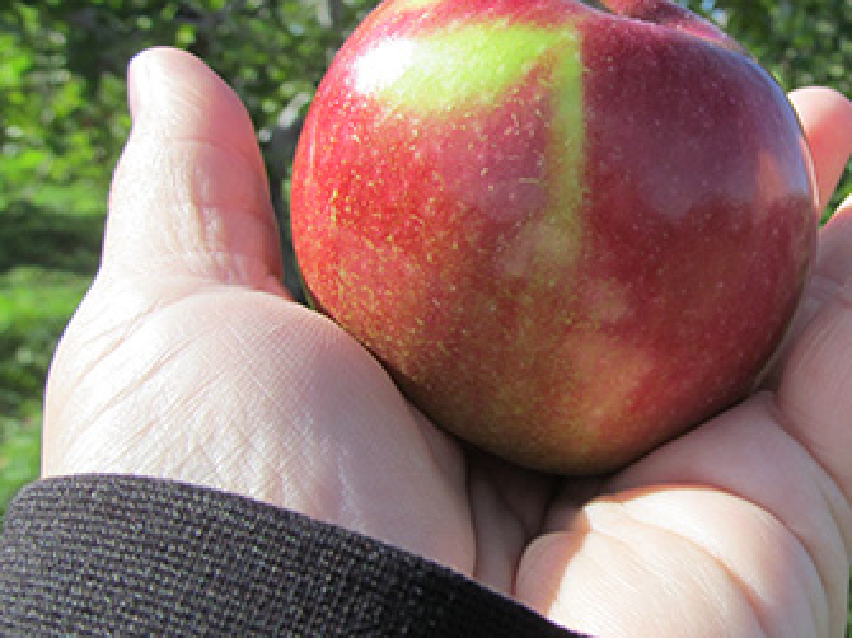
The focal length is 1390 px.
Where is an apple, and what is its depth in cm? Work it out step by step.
Pixel: (553, 212)
Edges: (334, 59), (766, 354)
Span in the image = √((766 − 334)² + (354 − 59)²) = 523 px
Physical span ≈ 7.7 cm
Distance = focal length × physical span ÷ span in the image = 1390 × 7.7 ÷ 523 = 20.5 cm
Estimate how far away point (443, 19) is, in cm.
20.9
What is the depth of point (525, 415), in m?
0.21
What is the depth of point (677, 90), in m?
0.20
